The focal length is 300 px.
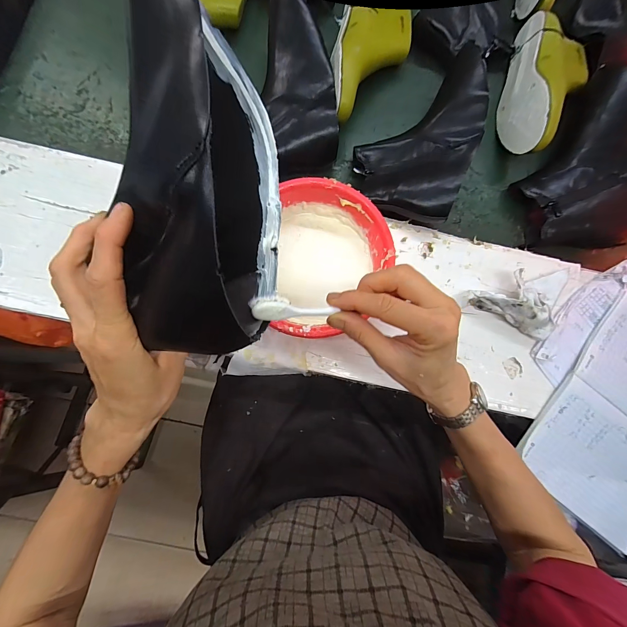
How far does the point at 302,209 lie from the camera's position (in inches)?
16.17

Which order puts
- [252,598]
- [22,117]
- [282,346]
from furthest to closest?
[22,117]
[282,346]
[252,598]

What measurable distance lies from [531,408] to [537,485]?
0.167 meters

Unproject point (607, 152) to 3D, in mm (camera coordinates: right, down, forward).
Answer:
(455, -249, 472)

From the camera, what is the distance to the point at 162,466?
1.089m

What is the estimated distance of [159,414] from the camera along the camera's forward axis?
245 mm

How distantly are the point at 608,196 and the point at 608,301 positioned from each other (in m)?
0.159

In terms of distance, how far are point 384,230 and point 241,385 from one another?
309mm

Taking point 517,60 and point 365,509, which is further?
point 517,60

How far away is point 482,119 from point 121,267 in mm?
490

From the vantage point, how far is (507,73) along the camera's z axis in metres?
0.537

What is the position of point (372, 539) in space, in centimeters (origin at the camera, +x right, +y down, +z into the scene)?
(5.3, 20.1, 27.0)

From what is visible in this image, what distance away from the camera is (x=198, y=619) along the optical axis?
0.196 meters

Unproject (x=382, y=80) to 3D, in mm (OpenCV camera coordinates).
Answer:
(121, -407, 532)

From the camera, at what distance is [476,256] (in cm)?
45.3

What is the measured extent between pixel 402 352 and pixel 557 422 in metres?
0.340

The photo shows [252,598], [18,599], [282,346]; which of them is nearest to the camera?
[252,598]

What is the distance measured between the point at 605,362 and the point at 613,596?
1.039 ft

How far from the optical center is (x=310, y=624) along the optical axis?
17.6 cm

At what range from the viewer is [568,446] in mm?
423

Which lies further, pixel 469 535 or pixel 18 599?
pixel 469 535

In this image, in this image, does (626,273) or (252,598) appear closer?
(252,598)

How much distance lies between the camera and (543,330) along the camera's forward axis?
1.398 feet
